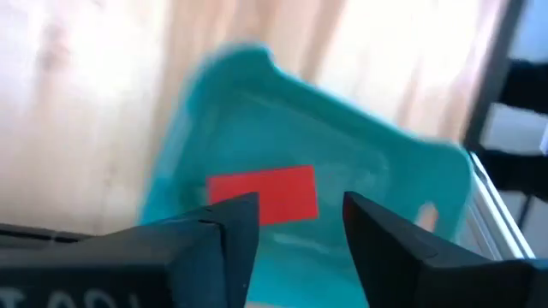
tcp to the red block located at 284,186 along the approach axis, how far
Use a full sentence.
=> The red block located at 284,186 lies ahead of the gripper tips, along the gripper axis, by 2.1 inches.
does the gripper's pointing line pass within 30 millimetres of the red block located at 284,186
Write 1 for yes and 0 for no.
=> 1
